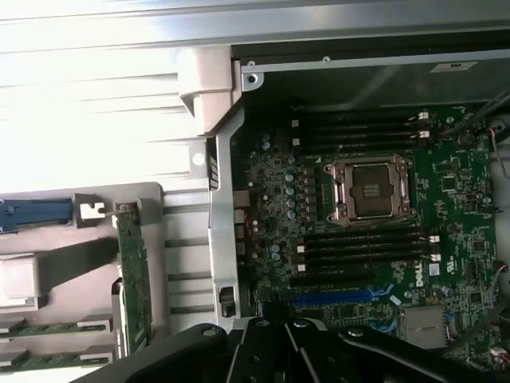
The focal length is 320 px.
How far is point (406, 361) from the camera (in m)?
0.082
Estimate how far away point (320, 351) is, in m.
0.086
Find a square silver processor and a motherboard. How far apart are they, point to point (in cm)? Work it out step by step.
Square silver processor: at (370, 185), depth ≈ 35.4 cm
Motherboard: at (365, 211), depth ≈ 35.3 cm
Gap across the image ≈ 2.9 cm
Depth gap = 35.4 - 35.3 = 0.1 cm
Distance = √(gap across the image² + depth gap²) = √(2.9² + 0.1²) = 2.9 cm
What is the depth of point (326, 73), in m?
0.249
